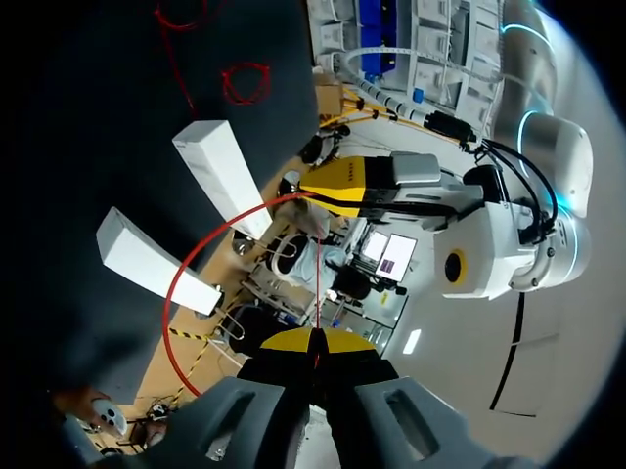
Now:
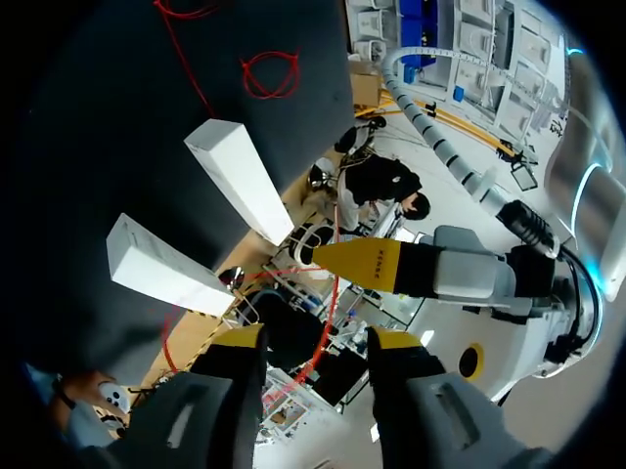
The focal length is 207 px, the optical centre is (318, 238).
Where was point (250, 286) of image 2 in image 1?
[232, 304]
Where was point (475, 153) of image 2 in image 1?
[440, 151]
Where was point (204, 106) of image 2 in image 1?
[190, 110]
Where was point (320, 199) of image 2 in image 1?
[291, 211]
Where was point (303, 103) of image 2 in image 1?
[274, 109]
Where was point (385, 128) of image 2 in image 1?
[350, 136]
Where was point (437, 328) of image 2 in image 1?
[422, 326]
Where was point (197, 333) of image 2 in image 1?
[184, 356]
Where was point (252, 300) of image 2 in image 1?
[236, 315]
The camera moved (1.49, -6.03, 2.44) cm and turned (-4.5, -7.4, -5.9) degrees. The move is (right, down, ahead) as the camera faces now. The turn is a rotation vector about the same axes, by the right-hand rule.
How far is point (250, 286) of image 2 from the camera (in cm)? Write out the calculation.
Same point in image 1: (232, 304)
Lens distortion: too large to triangulate
Depth by eye ≈ 207.2 cm
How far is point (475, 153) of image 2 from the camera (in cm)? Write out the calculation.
Same point in image 1: (440, 151)
Lens distortion: too large to triangulate
Depth by eye ≈ 163.4 cm
